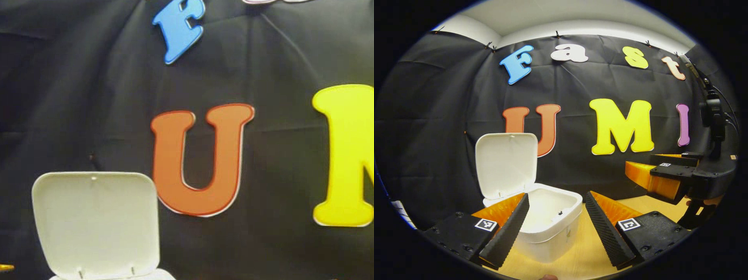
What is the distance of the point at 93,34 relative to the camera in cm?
95.2

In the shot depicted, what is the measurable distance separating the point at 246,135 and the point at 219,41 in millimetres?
345

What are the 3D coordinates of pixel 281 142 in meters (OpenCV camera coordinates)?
(0.199, 0.004, 0.524)

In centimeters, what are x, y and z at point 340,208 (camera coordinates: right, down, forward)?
(28.6, 14.7, 41.0)

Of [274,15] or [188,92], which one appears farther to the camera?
[188,92]

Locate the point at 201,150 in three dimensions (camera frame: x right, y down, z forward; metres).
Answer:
(0.037, 0.030, 0.664)

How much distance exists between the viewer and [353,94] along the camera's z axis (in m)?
0.432

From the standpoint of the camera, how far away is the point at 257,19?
0.639 metres

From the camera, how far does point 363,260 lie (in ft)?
1.182

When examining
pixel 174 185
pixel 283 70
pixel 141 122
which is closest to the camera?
pixel 283 70

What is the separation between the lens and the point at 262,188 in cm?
53.4

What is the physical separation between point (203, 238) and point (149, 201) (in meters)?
0.292

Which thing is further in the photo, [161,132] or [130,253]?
[161,132]

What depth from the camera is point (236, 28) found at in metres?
0.679

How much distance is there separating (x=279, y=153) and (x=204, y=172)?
0.204 m

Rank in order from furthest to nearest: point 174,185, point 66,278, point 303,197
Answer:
point 174,185 > point 303,197 > point 66,278

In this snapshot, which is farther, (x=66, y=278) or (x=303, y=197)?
(x=303, y=197)

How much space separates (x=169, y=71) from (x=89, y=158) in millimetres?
450

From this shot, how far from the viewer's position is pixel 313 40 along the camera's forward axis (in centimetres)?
51.7

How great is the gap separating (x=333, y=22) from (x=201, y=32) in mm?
404

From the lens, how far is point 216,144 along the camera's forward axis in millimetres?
636

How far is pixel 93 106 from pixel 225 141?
0.612m

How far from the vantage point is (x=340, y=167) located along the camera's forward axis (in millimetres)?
424
